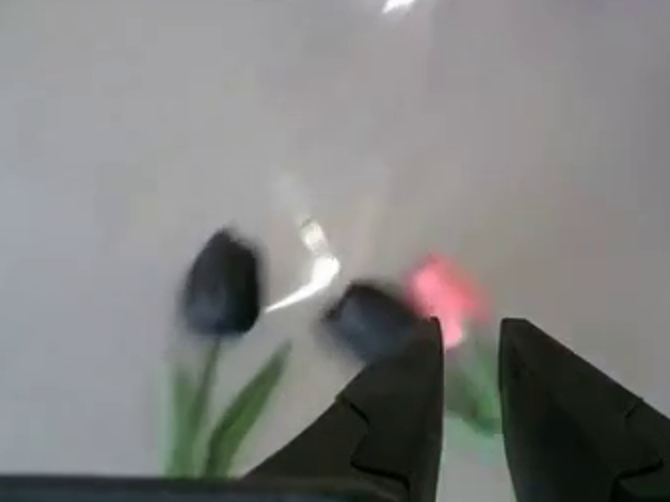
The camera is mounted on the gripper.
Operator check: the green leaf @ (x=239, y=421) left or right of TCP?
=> Left
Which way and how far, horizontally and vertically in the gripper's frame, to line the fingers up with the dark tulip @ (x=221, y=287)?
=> Left 0.094 metres, then down 0.058 metres
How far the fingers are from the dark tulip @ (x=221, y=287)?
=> 0.190 metres
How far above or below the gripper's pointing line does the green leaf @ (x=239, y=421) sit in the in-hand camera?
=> Down 0.120 metres
